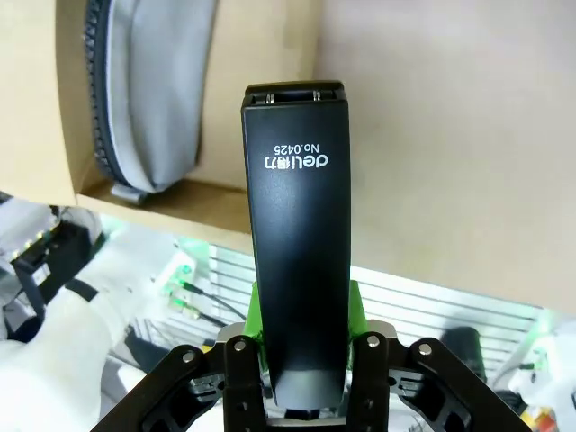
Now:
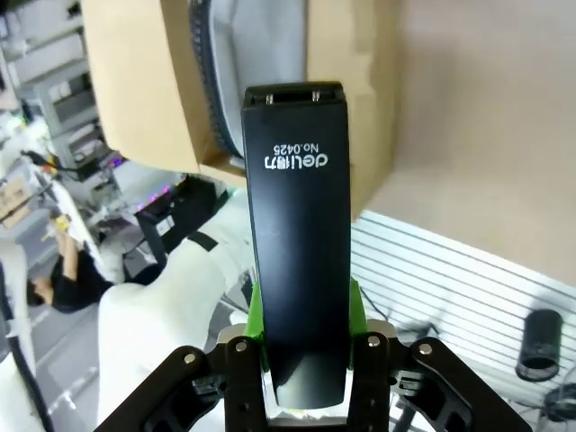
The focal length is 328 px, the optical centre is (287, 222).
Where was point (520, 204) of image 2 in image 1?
[442, 222]
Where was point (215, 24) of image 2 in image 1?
[115, 13]
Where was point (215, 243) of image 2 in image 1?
[95, 292]
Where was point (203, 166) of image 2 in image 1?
[82, 197]
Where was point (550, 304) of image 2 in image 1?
[464, 321]
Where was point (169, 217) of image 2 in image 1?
[45, 265]
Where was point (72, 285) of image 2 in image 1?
out of view
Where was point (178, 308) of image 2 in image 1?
[63, 369]
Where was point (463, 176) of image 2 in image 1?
[379, 198]
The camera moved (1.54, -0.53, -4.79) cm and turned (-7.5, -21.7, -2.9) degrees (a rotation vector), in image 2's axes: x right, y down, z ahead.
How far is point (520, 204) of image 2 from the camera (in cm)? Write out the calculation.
Same point in image 1: (442, 222)
Lens distortion: too large to triangulate
Depth: about 24.4 cm
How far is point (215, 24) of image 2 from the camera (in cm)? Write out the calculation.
Same point in image 1: (115, 13)
Lens distortion: too large to triangulate
Depth: about 20.7 cm
